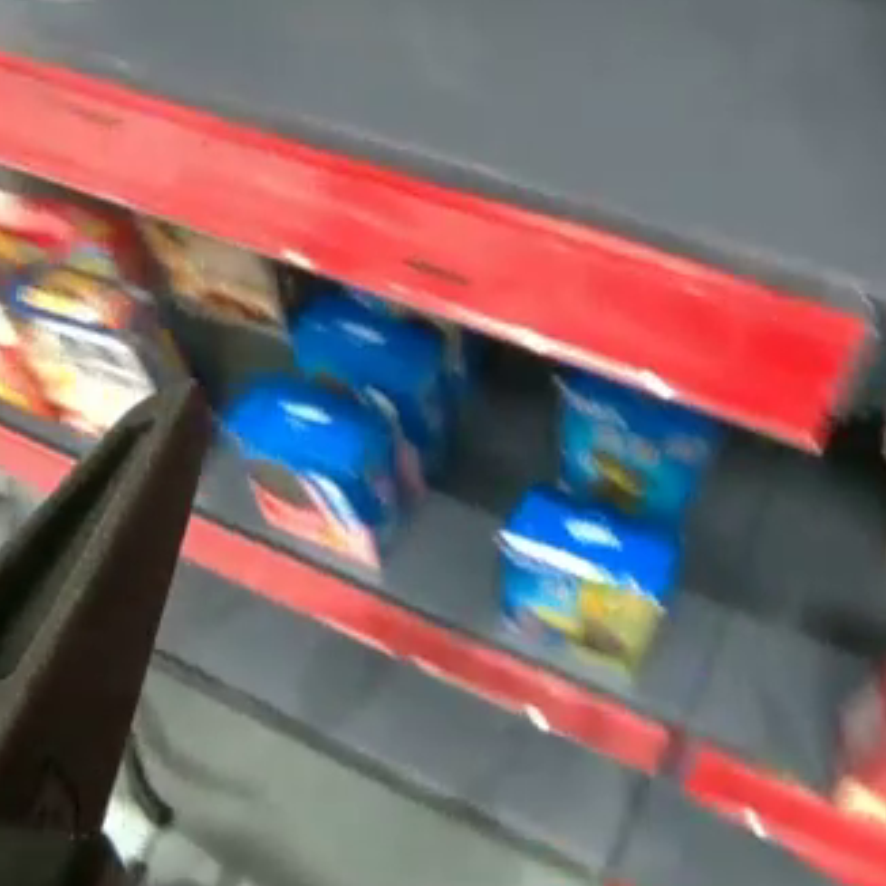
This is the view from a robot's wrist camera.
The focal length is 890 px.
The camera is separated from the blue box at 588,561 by 51 cm.
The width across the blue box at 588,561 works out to 10 cm.
